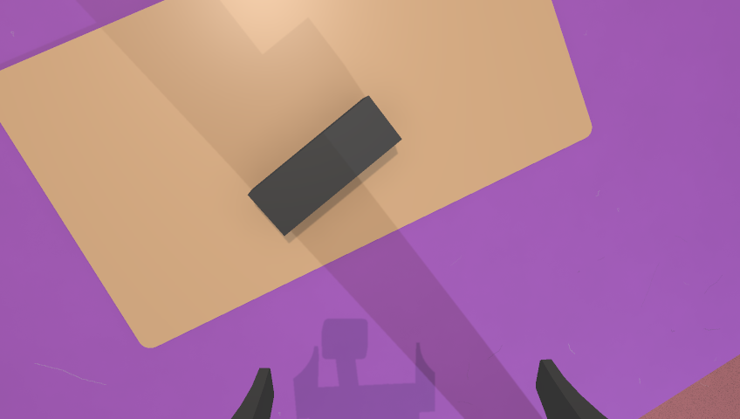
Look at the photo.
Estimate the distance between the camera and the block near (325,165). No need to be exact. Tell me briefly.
Depth: 14 inches.
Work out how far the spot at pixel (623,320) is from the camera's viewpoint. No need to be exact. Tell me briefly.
Close to 18 inches.
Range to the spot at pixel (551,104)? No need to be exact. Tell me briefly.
16 inches from the camera.
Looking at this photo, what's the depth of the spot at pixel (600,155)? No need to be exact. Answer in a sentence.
The spot at pixel (600,155) sits about 17 inches away.
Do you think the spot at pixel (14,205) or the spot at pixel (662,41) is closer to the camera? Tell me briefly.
Going with the spot at pixel (14,205).
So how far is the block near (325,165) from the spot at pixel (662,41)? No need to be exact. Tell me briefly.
13 inches
